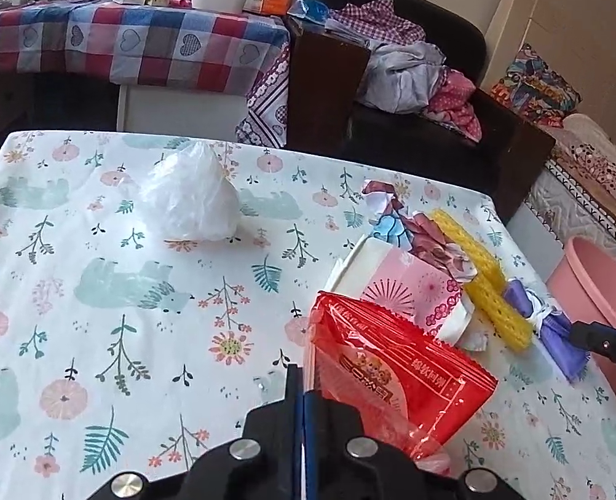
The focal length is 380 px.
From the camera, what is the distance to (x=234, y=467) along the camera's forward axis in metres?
0.068

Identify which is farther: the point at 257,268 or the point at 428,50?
the point at 428,50

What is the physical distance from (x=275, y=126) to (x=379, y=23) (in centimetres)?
69.2

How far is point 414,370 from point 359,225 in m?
0.174

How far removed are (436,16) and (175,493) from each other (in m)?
1.673

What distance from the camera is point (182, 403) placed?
0.155m

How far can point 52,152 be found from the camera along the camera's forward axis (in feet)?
0.840

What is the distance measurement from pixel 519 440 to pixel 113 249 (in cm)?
28.3

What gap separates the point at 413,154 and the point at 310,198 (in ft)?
2.638

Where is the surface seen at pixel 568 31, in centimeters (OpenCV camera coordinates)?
(130.2, -113.7, 132.8)

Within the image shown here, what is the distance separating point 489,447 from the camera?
18.3 centimetres

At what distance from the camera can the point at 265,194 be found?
304mm

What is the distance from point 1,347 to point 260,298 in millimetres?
151

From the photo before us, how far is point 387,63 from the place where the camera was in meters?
1.042

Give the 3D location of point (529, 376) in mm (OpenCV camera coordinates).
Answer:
(168, 93, 240)

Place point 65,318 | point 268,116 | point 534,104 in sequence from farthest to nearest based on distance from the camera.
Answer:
point 534,104
point 268,116
point 65,318

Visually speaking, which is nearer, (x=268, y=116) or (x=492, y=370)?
(x=492, y=370)

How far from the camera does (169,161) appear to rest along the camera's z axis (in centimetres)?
20.9

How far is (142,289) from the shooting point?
19.7cm

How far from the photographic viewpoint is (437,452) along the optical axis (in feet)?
0.452

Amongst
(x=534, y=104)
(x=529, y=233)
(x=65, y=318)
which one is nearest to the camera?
(x=65, y=318)

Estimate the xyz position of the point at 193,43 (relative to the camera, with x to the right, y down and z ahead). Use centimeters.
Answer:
(-27.2, -50.5, 79.3)

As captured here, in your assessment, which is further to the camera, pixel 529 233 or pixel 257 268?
pixel 529 233
